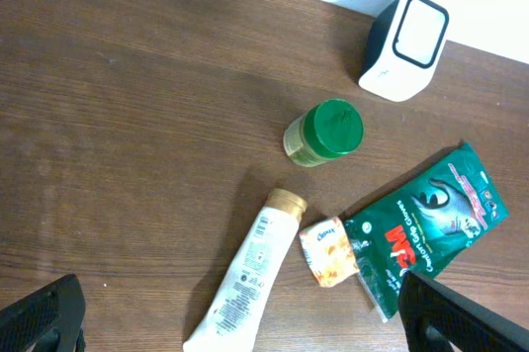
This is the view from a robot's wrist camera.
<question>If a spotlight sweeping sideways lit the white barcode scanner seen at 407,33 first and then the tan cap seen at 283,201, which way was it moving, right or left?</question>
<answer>left</answer>
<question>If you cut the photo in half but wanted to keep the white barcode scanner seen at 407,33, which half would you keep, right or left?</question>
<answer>right</answer>
